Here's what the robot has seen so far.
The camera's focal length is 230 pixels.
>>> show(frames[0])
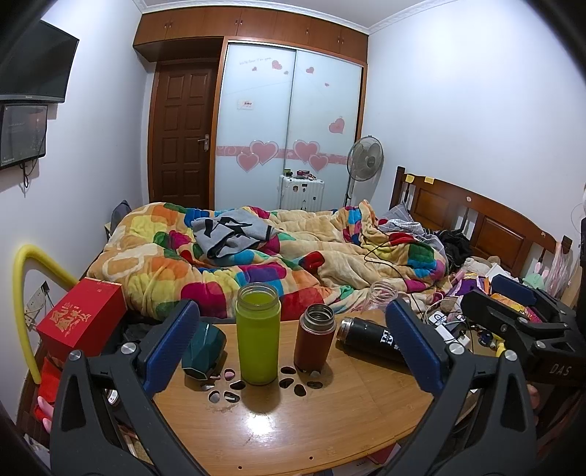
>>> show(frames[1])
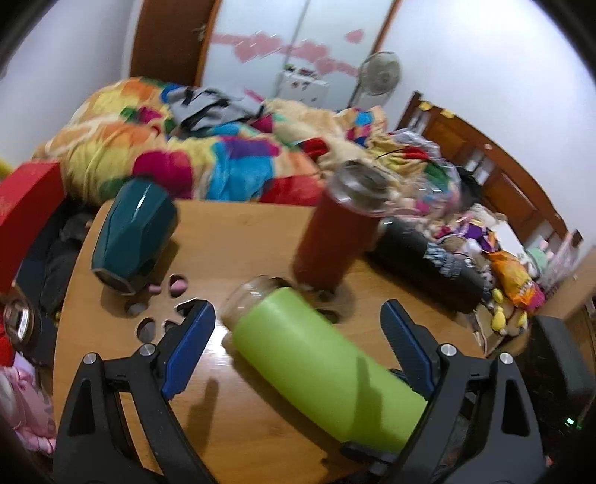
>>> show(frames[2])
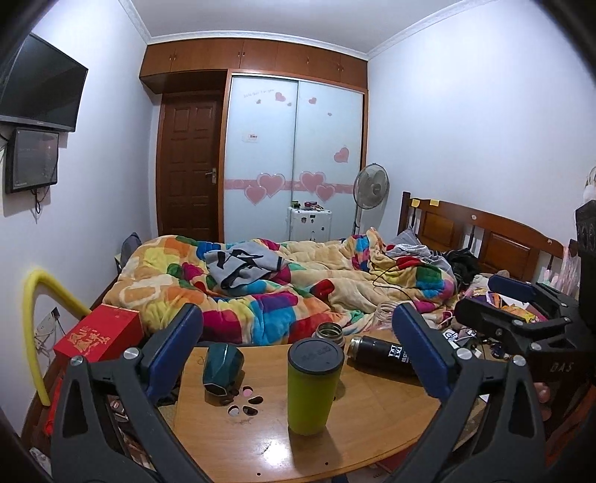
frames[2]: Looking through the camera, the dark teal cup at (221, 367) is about 1 foot away.
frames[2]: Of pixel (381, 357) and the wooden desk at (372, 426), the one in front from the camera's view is the wooden desk at (372, 426).
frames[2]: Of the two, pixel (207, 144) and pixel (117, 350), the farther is pixel (207, 144).
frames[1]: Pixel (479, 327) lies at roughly 2 feet from the camera.
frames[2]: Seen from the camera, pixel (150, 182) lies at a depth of 8 feet.
